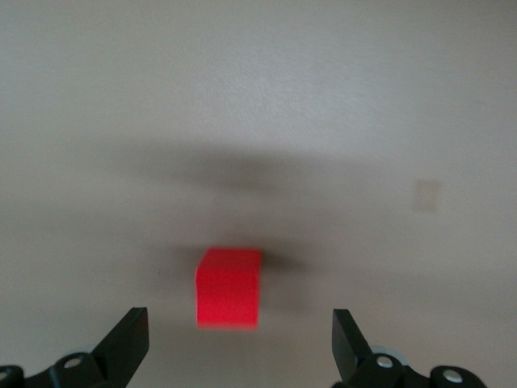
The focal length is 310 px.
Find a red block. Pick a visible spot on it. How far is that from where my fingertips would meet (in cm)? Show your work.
Where the fingertips would meet: at (241, 315), depth: about 16.4 cm
Red block: at (229, 271), depth: about 23.4 cm
Ahead = object depth - fingertip depth = 23.4 - 16.4 = 7.0 cm
Right of the fingertips: about -1.4 cm
Down from the fingertips: about -0.7 cm
Total distance = sqrt(ahead^2 + right^2 + down^2) = sqrt(7.0^2 + (-1.4)^2 + (-0.7)^2) = 7.2 cm
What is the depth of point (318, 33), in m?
0.24
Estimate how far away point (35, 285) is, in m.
0.30
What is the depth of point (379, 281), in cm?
29.2
